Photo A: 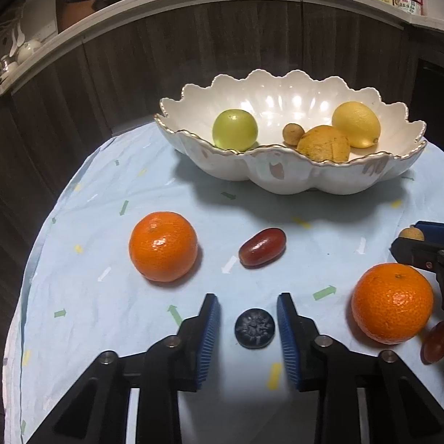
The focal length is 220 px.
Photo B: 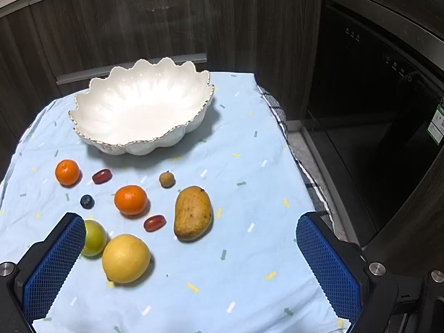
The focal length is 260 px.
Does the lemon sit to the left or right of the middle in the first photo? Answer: right
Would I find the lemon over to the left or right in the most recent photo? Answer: left
